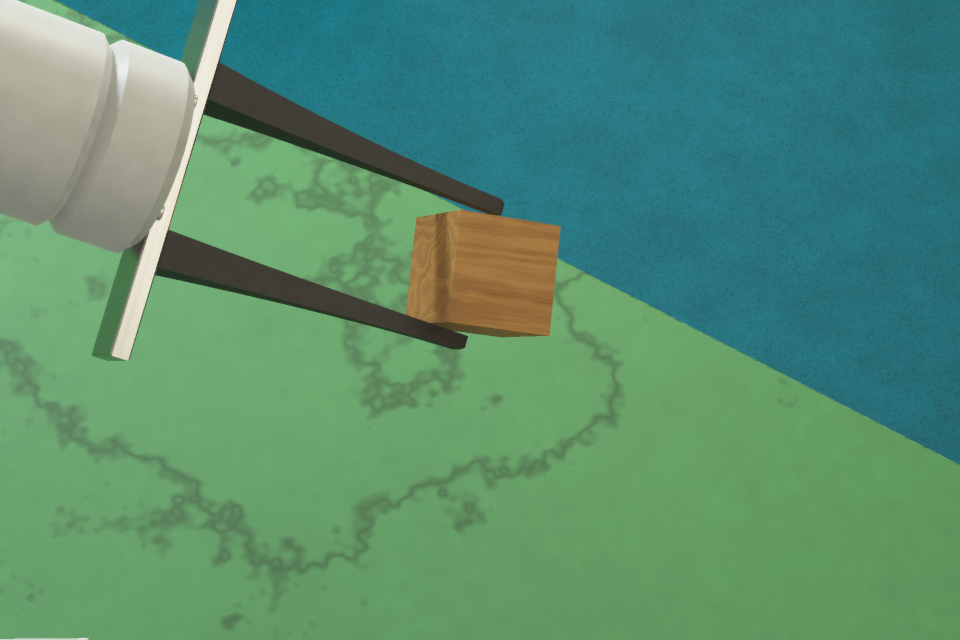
> Please compute the straight-line distance between point [521, 134] and the cube seen at [483, 273].
(A) 64.1 cm
(B) 126.8 cm
(B) 126.8 cm
> Is it point [521, 134] or point [72, 639] that's farther from the camera?
(A) point [72, 639]
(B) point [521, 134]
(B) point [521, 134]
> Of the two, point [41, 465] and point [285, 104], which is closest to the camera?
(A) point [41, 465]
(B) point [285, 104]
(B) point [285, 104]
> So how far away from us is point [128, 294] in this picture?
(A) 109.4 cm
(B) 56.5 cm
(C) 29.2 cm
(B) 56.5 cm
> depth of the cube seen at [483, 273]
(A) 60.6 cm
(B) 30.8 cm
(A) 60.6 cm
